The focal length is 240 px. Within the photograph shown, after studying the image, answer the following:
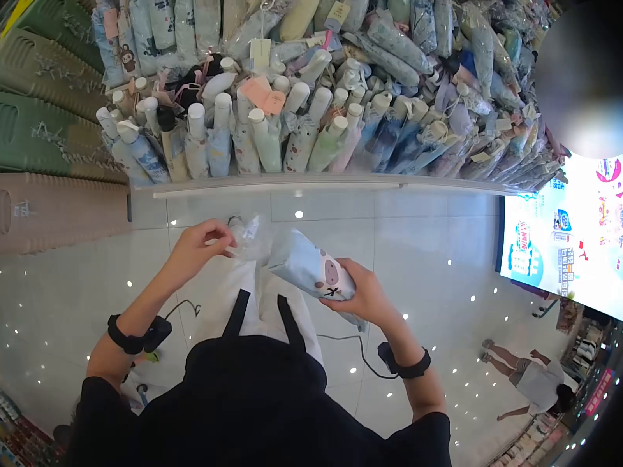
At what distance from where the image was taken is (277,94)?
0.405 metres

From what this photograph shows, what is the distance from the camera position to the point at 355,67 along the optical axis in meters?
0.412

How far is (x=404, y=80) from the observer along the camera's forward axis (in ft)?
1.418

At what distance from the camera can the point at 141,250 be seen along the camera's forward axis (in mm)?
1252

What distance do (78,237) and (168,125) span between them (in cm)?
83.0

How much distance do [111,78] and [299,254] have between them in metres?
0.648

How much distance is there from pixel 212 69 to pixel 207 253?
0.388 metres

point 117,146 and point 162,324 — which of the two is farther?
point 117,146

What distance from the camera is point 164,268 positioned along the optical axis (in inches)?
10.69

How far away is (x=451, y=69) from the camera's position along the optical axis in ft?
1.413

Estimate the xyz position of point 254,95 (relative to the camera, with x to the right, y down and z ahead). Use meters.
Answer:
(-0.103, -0.265, 0.394)

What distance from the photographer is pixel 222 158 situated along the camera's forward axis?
0.556 meters

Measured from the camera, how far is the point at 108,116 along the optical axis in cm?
33.8

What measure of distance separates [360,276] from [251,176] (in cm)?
46.1

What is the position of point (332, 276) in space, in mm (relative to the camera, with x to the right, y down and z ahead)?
(28, 57, 313)

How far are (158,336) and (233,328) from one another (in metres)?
0.180

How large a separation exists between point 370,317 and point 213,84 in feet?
1.620

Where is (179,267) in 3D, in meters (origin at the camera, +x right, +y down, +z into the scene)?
(-0.171, 0.045, 0.277)

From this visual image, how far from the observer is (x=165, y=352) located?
1.235 m
